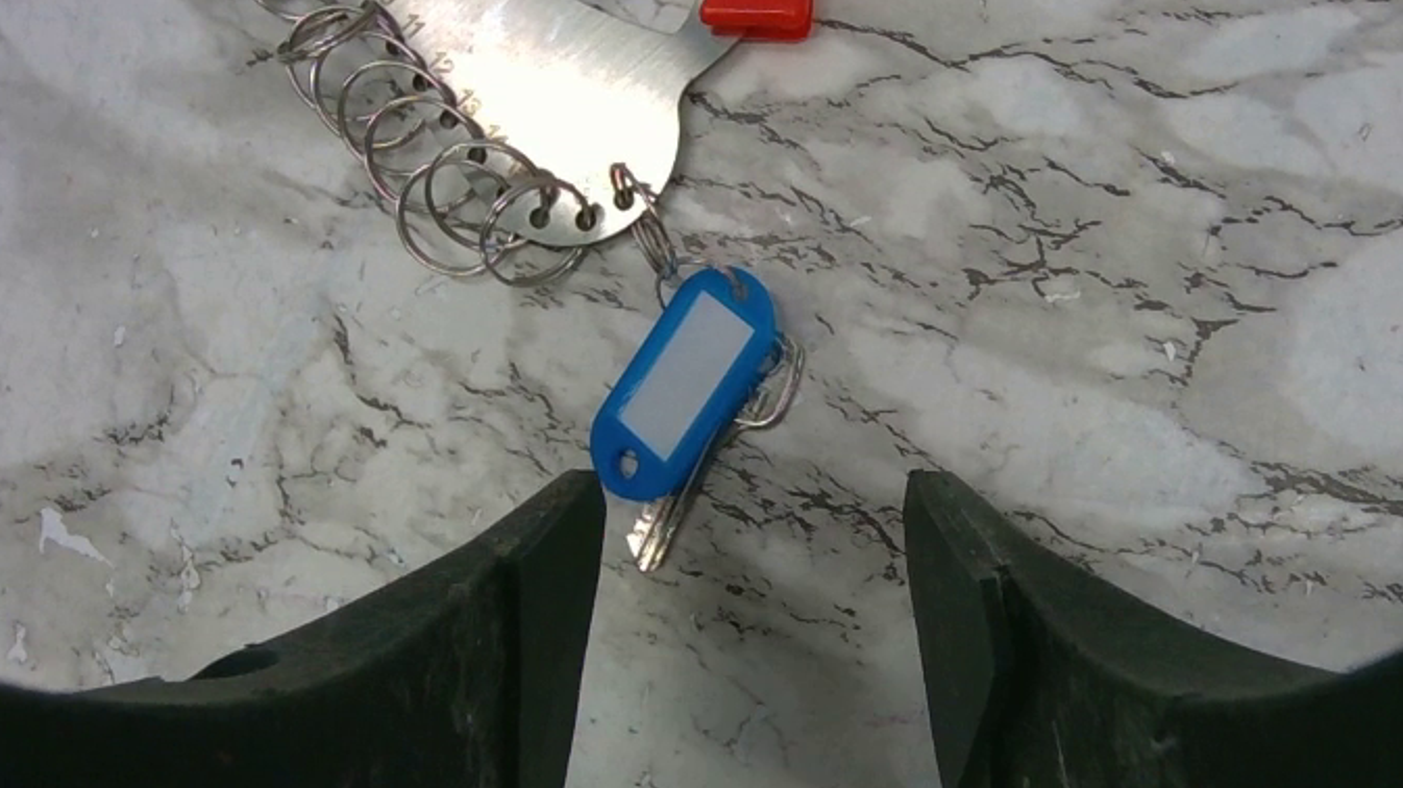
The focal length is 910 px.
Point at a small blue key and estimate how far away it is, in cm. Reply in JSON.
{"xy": [695, 372], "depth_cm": 16.7}
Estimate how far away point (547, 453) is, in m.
0.178
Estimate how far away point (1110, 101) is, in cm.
16.6
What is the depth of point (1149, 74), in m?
0.165
